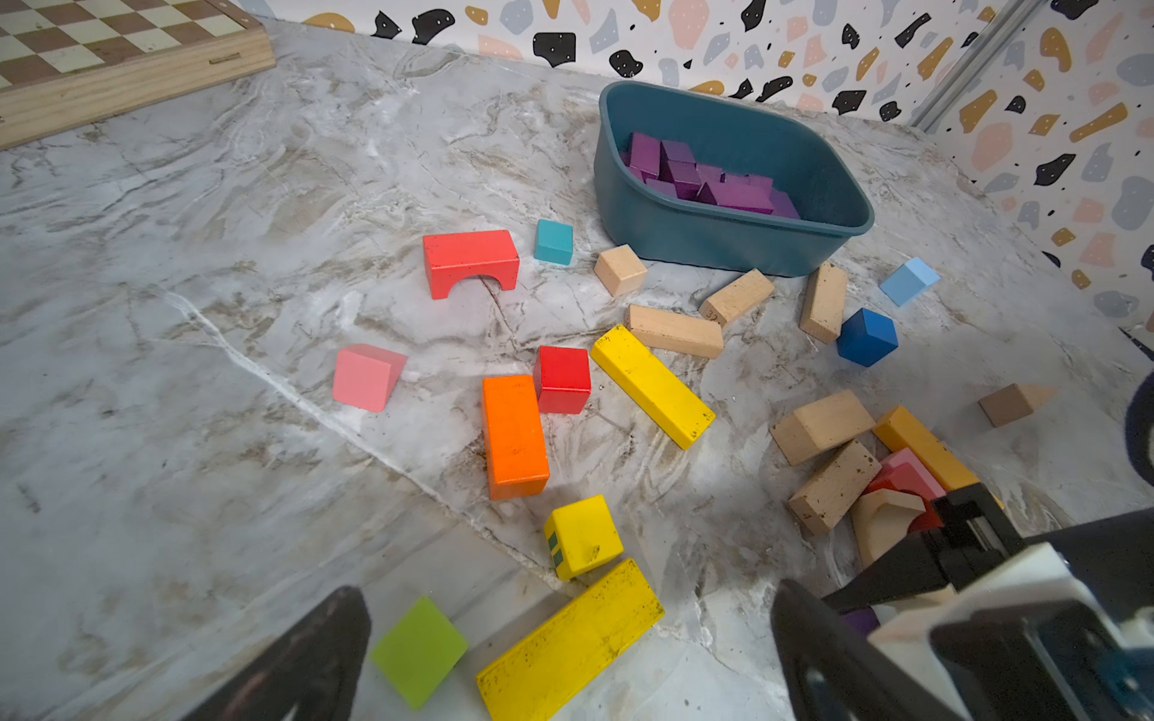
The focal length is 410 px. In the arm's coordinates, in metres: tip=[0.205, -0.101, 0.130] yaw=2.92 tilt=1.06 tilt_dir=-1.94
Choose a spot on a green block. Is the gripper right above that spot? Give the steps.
Green block: at (422, 647)
Going straight down, the gripper lands at: (508, 627)
Error right in the image: about -0.037 m
Error up in the image: about -0.007 m
Image right, in the arm's axes = (cos(yaw), sin(yaw)) = (cos(2.92), sin(2.92)) = (-0.976, 0.220)
Image up, in the arm's axes = (-sin(yaw), cos(yaw)) = (-0.220, -0.976)
Move = error right * image right + error up * image up = -0.037 * (-0.976, 0.220) + (-0.007) * (-0.220, -0.976) = (0.038, -0.001) m
New position = tip + move = (0.205, -0.101) + (0.038, -0.001) = (0.243, -0.102) m
Length of the move = sqrt(0.038^2 + (-0.001)^2) = 0.038 m
Lined up (within 0.02 m)? 0.038 >= 0.02, so no
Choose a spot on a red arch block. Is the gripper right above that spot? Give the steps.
Red arch block: at (463, 256)
Going straight down, the gripper lands at: (508, 627)
Error right in the image: about -0.049 m
Error up in the image: about 0.189 m
Image right, in the arm's axes = (cos(yaw), sin(yaw)) = (cos(2.92), sin(2.92)) = (-0.976, 0.220)
Image up, in the arm's axes = (-sin(yaw), cos(yaw)) = (-0.220, -0.976)
Move = error right * image right + error up * image up = -0.049 * (-0.976, 0.220) + 0.189 * (-0.220, -0.976) = (0.006, -0.195) m
New position = tip + move = (0.205, -0.101) + (0.006, -0.195) = (0.211, -0.296) m
Length of the move = sqrt(0.006^2 + (-0.195)^2) = 0.195 m
Lined up (within 0.02 m)? 0.195 >= 0.02, so no
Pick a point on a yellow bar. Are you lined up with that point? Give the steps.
Yellow bar: at (651, 384)
Going straight down, the gripper lands at: (508, 627)
Error right in the image: about 0.079 m
Error up in the image: about 0.126 m
Image right, in the arm's axes = (cos(yaw), sin(yaw)) = (cos(2.92), sin(2.92)) = (-0.976, 0.220)
Image up, in the arm's axes = (-sin(yaw), cos(yaw)) = (-0.220, -0.976)
Move = error right * image right + error up * image up = 0.079 * (-0.976, 0.220) + 0.126 * (-0.220, -0.976) = (-0.105, -0.106) m
New position = tip + move = (0.205, -0.101) + (-0.105, -0.106) = (0.100, -0.207) m
Length of the move = sqrt((-0.105)^2 + (-0.106)^2) = 0.149 m
Lined up (within 0.02 m)? 0.149 >= 0.02, so no
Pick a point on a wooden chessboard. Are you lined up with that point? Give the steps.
Wooden chessboard: at (94, 58)
Going straight down, the gripper lands at: (508, 627)
Error right in the image: about -0.310 m
Error up in the image: about 0.310 m
Image right, in the arm's axes = (cos(yaw), sin(yaw)) = (cos(2.92), sin(2.92)) = (-0.976, 0.220)
Image up, in the arm's axes = (-sin(yaw), cos(yaw)) = (-0.220, -0.976)
Move = error right * image right + error up * image up = -0.310 * (-0.976, 0.220) + 0.310 * (-0.220, -0.976) = (0.234, -0.371) m
New position = tip + move = (0.205, -0.101) + (0.234, -0.371) = (0.439, -0.472) m
Length of the move = sqrt(0.234^2 + (-0.371)^2) = 0.439 m
Lined up (within 0.02 m)? 0.439 >= 0.02, so no
